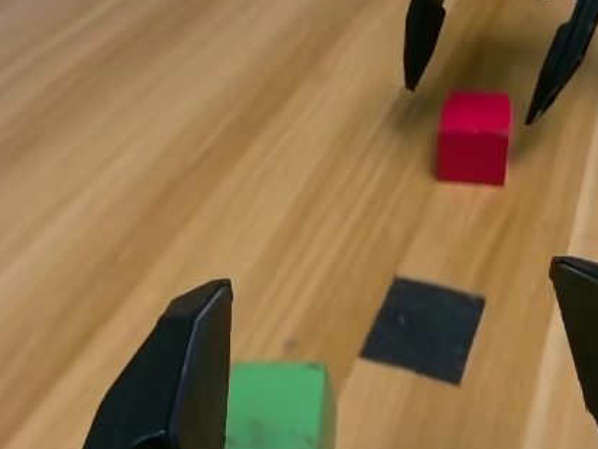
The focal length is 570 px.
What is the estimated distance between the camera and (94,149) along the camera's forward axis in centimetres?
41.4

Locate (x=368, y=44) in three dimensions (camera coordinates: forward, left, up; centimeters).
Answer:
(47.3, -5.7, 14.6)

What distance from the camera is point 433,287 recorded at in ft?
0.96

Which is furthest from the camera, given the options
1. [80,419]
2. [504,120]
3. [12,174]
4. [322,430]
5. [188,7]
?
[188,7]

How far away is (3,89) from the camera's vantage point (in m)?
0.48

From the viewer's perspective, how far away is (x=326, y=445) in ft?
0.73

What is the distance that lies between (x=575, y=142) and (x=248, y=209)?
210mm

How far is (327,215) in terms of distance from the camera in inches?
13.41

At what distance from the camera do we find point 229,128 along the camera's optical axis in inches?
16.36

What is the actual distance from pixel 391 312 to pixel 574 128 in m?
0.19

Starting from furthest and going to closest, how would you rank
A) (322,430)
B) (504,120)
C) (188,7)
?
(188,7), (504,120), (322,430)

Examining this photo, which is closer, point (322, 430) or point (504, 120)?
point (322, 430)

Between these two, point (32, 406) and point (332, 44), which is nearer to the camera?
point (32, 406)

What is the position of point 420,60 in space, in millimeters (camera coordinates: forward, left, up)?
(356, -75, 101)

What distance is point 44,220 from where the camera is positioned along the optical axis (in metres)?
0.37

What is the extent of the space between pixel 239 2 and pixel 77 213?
0.29 meters

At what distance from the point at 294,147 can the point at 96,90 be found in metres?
0.18

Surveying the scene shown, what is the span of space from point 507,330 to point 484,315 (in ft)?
0.04

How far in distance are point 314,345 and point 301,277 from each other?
45mm

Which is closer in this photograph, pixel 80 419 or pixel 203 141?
pixel 80 419

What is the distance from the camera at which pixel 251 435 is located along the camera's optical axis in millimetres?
213

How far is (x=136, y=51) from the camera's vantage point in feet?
1.66

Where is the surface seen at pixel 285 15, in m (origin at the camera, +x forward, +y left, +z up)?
(0.529, 0.011, 0.188)
